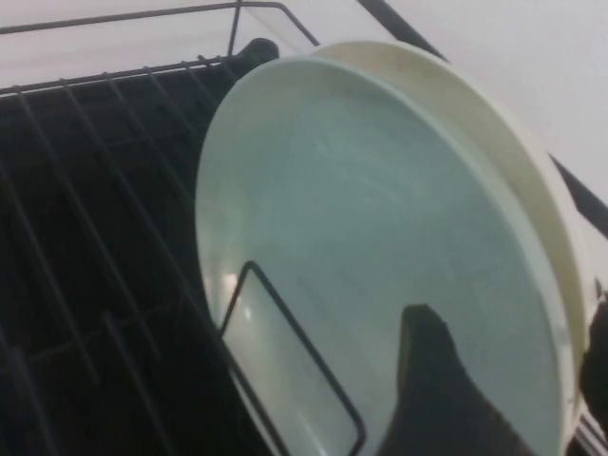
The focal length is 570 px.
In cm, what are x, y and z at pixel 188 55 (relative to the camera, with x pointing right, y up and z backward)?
(-9.4, 15.7, -50.4)

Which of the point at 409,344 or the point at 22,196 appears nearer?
the point at 409,344

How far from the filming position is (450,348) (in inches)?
3.55

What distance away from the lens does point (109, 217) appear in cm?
34.0

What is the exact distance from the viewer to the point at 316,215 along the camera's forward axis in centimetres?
22.7

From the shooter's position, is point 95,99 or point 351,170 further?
point 95,99

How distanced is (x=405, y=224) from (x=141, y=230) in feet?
0.638

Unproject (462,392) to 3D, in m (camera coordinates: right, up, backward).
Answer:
(0.021, -0.020, -0.075)

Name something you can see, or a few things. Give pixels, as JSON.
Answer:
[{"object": "cream plate", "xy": [493, 123]}]

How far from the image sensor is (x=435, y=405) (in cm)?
7.1

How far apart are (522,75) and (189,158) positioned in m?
0.214

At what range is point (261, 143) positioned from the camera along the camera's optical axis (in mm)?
231

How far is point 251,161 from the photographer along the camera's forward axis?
24.0 centimetres

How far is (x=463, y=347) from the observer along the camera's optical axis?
0.174 m

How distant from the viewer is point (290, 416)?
259 millimetres

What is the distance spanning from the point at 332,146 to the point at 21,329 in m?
0.181

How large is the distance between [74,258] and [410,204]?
0.672ft

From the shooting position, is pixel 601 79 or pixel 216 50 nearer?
pixel 601 79
